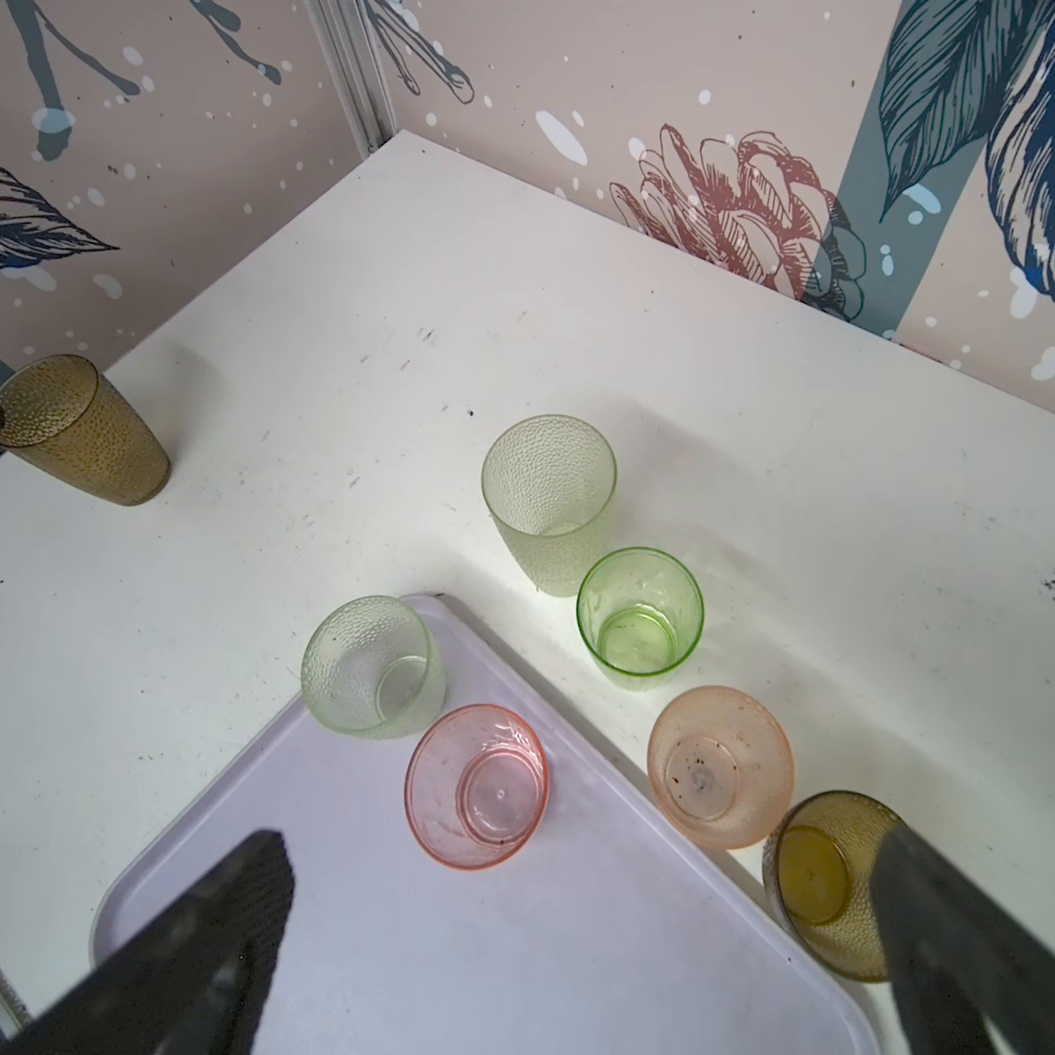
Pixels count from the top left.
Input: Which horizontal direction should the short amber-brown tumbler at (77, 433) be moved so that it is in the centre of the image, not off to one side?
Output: Right
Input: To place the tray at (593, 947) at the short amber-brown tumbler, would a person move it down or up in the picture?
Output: Up
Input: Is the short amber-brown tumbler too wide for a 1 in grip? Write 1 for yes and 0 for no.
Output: 1
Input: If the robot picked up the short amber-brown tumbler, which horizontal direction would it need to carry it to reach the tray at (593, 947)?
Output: Right
